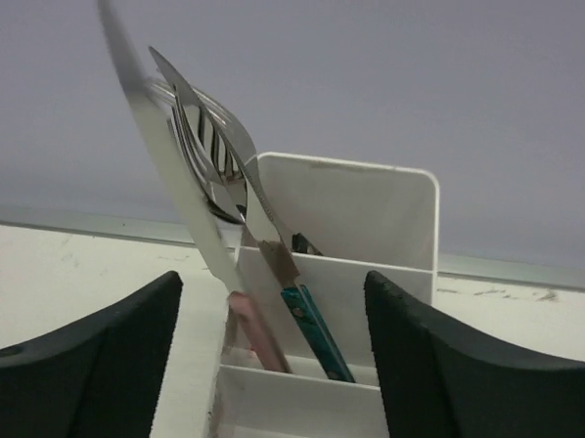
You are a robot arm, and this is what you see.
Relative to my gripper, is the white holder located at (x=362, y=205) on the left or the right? Right.
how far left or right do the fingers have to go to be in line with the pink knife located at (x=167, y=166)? 4.1 centimetres left.
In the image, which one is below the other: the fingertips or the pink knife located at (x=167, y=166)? The fingertips.
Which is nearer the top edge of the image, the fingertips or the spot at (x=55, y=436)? The fingertips.
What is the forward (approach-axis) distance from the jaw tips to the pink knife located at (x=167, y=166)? 4.4 centimetres.
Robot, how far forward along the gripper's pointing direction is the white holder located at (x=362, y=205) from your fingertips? 7.1 centimetres.
